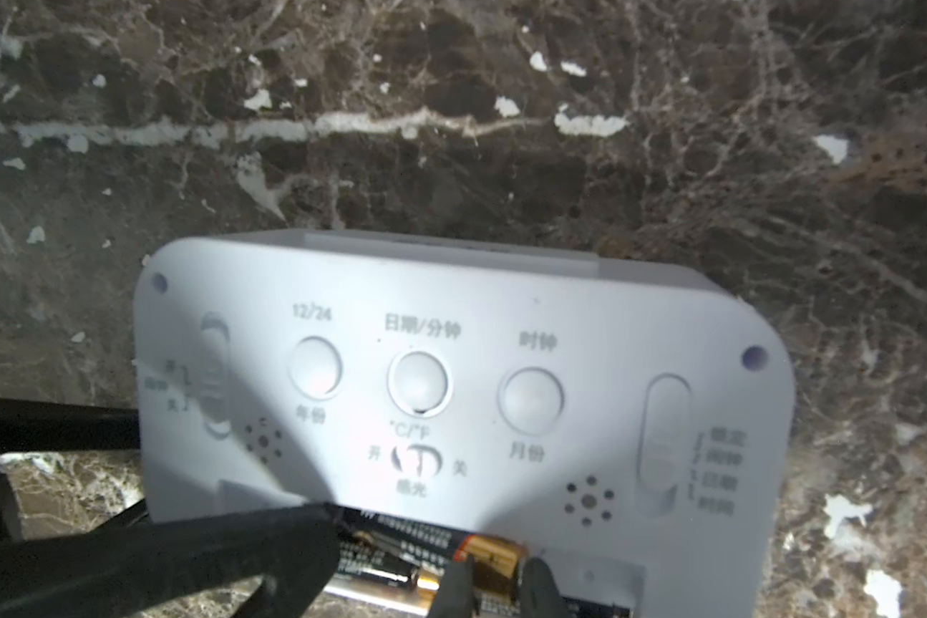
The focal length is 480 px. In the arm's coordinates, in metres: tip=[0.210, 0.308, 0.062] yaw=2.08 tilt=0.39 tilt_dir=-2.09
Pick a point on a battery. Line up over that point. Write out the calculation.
Battery: at (485, 551)
Where the gripper would land: (494, 581)
Gap right in the image ≈ -0.002 m
Gap up in the image ≈ 0.006 m
Image right, in the arm's axes = (cos(yaw), sin(yaw)) = (cos(2.08), sin(2.08)) = (-0.487, 0.873)
Image up, in the arm's axes = (-sin(yaw), cos(yaw)) = (-0.873, -0.487)
Move = gap right · image right + gap up · image up = -0.002 · (-0.487, 0.873) + 0.006 · (-0.873, -0.487) = (-0.004, -0.005) m
Target = tip + move = (0.210, 0.308) + (-0.004, -0.005) = (0.206, 0.303) m
Length of the move = √((-0.004)² + (-0.005)²) = 0.006 m
Lined up before moving (within 0.02 m)? 0.006 < 0.02, so yes
